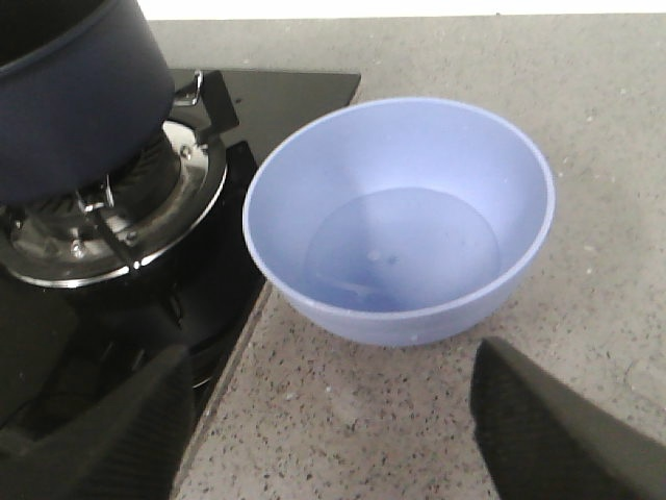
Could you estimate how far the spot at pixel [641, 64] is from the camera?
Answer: about 0.392 metres
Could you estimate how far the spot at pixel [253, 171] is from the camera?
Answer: about 0.384 metres
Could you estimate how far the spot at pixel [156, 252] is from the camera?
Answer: about 0.334 metres
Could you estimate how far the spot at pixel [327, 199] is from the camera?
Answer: about 0.313 metres
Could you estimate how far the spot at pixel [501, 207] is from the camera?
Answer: about 0.283 metres
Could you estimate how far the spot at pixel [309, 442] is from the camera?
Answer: about 0.249 metres
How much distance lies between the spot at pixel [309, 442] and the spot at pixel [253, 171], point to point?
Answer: about 0.208 metres
